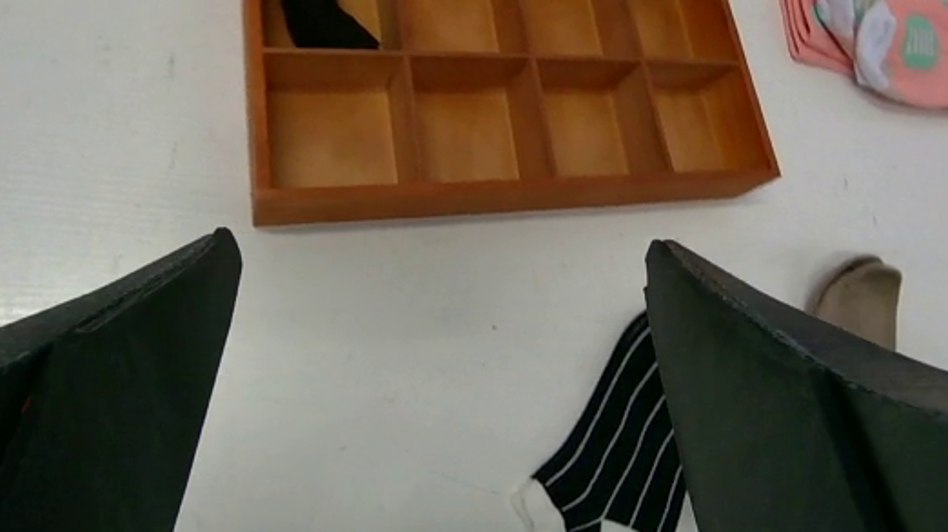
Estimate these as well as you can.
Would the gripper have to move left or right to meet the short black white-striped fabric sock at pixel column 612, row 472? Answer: Right
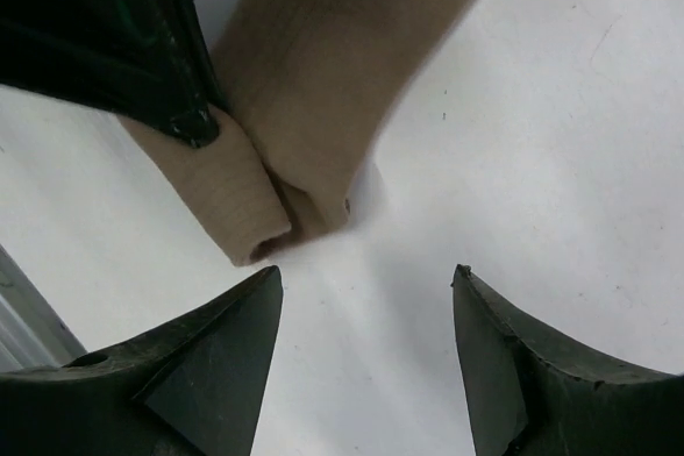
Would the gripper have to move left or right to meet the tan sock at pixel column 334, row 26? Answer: Left
